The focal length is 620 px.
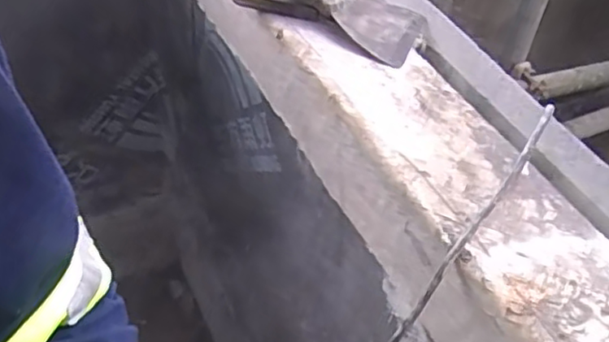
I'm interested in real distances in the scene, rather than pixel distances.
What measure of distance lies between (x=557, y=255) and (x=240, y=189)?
599 mm

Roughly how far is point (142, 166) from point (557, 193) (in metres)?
1.152

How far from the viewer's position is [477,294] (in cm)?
47.4

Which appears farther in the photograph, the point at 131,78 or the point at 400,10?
the point at 131,78

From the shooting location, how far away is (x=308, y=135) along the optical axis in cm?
69.2

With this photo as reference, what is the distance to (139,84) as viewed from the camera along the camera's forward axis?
1335mm

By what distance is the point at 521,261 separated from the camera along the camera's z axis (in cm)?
48.7

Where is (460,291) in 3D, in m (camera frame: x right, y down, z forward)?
(0.125, 0.096, 0.494)

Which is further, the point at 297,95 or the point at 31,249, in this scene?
the point at 297,95

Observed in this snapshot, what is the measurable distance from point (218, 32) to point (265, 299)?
442 millimetres

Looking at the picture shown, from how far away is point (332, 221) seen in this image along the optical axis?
699mm

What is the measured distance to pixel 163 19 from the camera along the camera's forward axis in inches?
42.37

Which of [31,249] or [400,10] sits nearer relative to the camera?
[31,249]

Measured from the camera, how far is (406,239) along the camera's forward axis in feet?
1.828

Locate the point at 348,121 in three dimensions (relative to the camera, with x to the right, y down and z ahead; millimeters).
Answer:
(42, -47, 597)

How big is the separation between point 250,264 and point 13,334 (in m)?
0.760

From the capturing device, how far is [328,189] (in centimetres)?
68.6

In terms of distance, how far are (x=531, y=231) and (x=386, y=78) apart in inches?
8.66

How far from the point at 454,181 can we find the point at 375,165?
2.83 inches

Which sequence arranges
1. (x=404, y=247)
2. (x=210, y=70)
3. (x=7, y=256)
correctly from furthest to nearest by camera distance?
(x=210, y=70) → (x=404, y=247) → (x=7, y=256)

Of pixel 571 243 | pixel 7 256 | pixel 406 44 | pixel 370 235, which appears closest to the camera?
pixel 7 256

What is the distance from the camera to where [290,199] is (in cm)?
80.6

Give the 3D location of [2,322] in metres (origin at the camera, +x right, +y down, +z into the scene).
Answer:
(-0.139, 0.070, 0.289)
